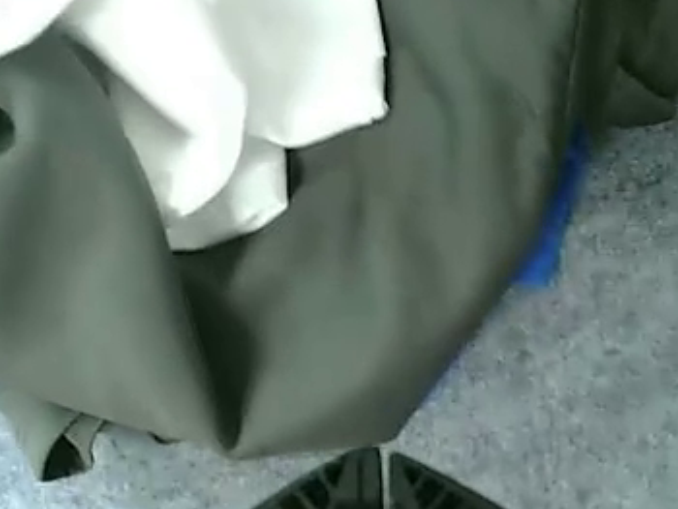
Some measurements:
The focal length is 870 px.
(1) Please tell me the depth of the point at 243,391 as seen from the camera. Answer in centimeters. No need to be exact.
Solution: Around 20 centimeters
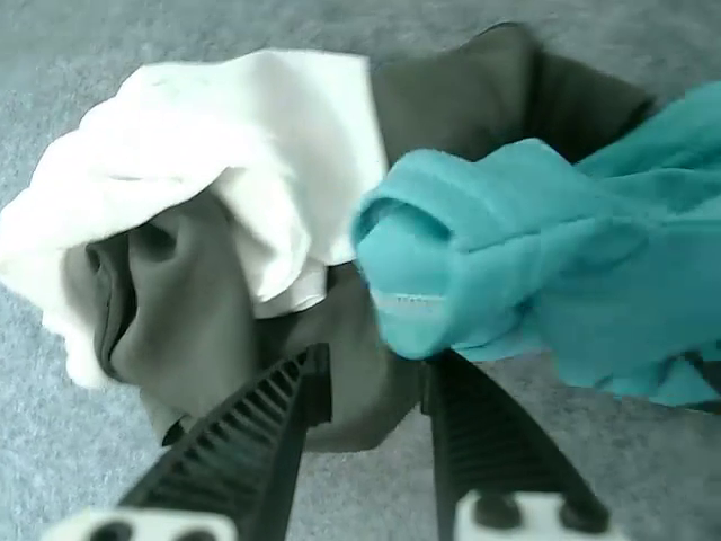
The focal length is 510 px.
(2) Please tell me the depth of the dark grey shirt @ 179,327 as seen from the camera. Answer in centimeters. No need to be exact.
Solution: Around 19 centimeters
